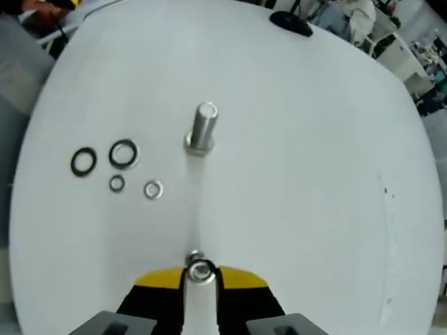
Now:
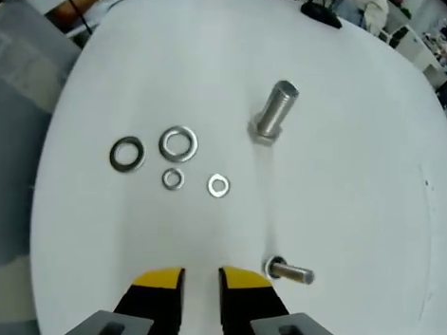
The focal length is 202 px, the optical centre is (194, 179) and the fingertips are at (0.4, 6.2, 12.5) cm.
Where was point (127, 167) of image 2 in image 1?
[84, 173]
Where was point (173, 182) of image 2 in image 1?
[118, 186]
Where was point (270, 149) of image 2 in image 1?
[203, 160]
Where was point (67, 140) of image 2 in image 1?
[39, 148]
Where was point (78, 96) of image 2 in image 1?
[49, 107]
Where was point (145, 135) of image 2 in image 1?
[99, 146]
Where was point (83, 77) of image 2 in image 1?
[54, 90]
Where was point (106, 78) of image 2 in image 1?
[73, 92]
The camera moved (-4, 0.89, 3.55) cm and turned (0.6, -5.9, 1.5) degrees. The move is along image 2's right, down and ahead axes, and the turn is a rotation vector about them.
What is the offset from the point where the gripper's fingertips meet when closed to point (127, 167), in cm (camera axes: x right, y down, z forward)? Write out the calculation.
In image 1: (84, 173)
Lens distortion: too large to triangulate
Depth by eye ≈ 17.3 cm
Right of the camera ≈ -6.0 cm
Down from the camera ≈ -1.1 cm
Offset = (right, down, depth) - fingertips = (-6.0, -1.1, 17.3) - (0.4, 6.2, 12.5) = (-6.4, -7.3, 4.8) cm
Between the fingers? no
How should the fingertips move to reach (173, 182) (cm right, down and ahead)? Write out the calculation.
In image 1: (118, 186)
Lens distortion: too large to triangulate
Depth by eye ≈ 17.0 cm
Right of the camera = (x - centre x) × depth / focal length = (173 - 194) × 17.0 / 202 = -1.8 cm
Down from the camera = (y - centre y) × depth / focal length = (182 - 179) × 17.0 / 202 = 0.3 cm
Offset = (right, down, depth) - fingertips = (-1.8, 0.3, 17.0) - (0.4, 6.2, 12.5) = (-2.2, -5.9, 4.5) cm
Between the fingers? no
